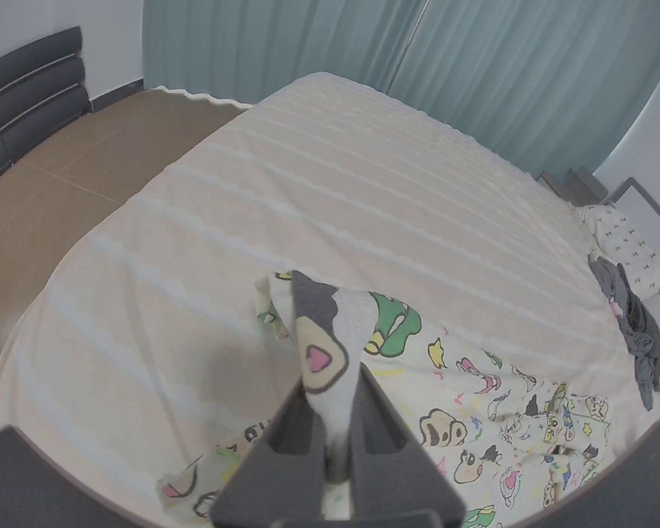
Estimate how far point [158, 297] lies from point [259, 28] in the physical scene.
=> 1539 mm
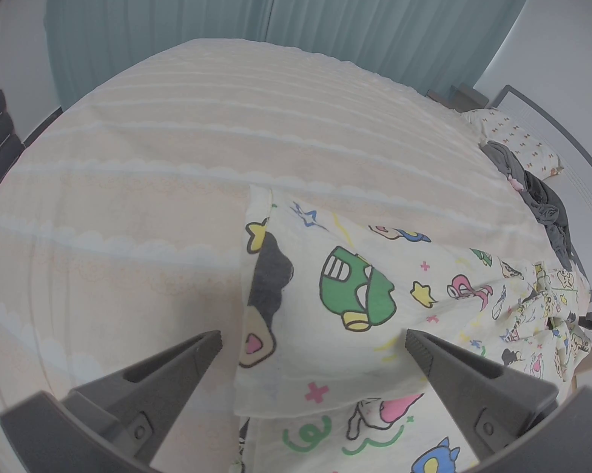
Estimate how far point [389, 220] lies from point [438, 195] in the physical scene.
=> 124 mm
